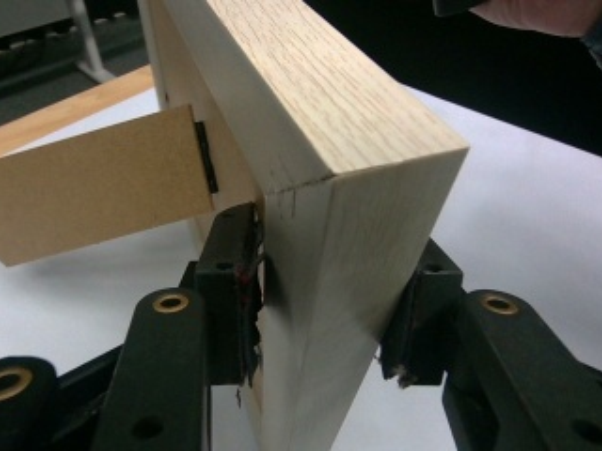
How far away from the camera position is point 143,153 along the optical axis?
199mm

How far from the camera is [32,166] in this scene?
0.662ft

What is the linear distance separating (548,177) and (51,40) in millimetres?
2264

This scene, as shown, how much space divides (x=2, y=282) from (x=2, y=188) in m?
0.091

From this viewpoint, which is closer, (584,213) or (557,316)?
(557,316)

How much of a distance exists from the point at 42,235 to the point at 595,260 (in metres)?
0.370

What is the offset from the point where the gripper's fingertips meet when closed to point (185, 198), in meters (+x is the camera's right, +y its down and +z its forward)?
(-0.061, -0.022, 0.093)

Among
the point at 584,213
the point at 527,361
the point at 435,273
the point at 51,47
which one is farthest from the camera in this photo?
the point at 51,47

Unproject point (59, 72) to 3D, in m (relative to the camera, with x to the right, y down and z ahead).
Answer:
(-1.056, -0.671, 1.704)

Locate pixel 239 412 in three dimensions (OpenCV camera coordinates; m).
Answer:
(-0.033, 0.101, 0.218)

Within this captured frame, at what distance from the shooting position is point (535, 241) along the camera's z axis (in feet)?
1.050

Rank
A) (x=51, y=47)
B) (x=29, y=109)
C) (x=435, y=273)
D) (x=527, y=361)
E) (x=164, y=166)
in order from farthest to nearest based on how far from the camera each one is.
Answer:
(x=51, y=47)
(x=29, y=109)
(x=164, y=166)
(x=435, y=273)
(x=527, y=361)

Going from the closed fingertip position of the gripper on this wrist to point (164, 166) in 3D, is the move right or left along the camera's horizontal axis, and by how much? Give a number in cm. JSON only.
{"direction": "left", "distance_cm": 7.0}

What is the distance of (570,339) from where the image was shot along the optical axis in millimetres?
264

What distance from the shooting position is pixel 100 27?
81.05 inches

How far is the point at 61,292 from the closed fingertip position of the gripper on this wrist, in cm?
22.0

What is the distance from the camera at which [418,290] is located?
80 mm

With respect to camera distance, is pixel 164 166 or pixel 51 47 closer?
pixel 164 166

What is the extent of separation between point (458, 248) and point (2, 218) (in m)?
0.296

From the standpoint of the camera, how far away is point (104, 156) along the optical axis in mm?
201

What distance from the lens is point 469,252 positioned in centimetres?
30.8

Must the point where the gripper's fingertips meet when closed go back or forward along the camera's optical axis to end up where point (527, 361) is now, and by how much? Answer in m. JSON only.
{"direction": "back", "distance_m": 0.054}

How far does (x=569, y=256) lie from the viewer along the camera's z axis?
312 millimetres

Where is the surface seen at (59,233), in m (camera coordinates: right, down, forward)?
(-0.134, 0.005, 0.217)

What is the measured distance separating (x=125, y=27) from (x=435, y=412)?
2384mm

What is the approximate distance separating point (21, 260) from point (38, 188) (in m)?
0.049

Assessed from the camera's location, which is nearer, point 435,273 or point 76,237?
point 435,273
